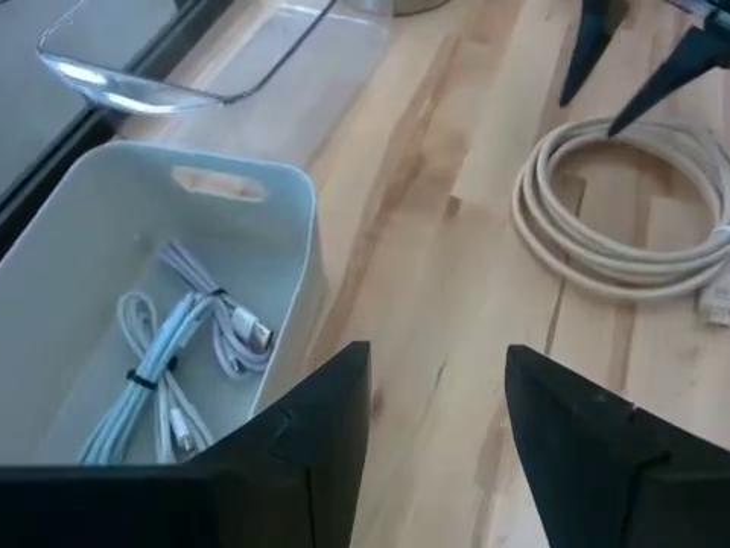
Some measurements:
Operator: how far r the fingers from the white bin seen at 12,390
Tell me briefly.
Robot: About 24.7 centimeters from the white bin seen at 12,390.
